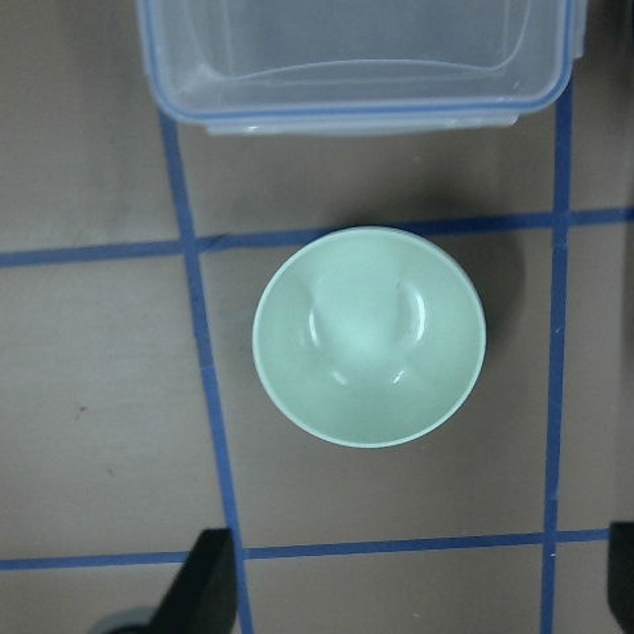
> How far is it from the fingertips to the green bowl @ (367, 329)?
I estimate 25.5 cm.
